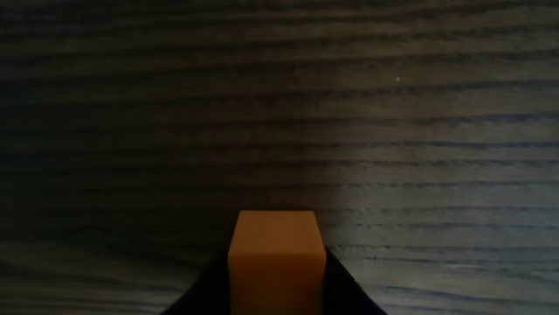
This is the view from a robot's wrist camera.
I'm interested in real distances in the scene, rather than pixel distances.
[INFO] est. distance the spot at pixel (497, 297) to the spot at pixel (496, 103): 3.0 inches.
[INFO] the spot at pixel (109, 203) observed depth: 3.9 inches.
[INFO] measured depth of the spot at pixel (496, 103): 3.7 inches.
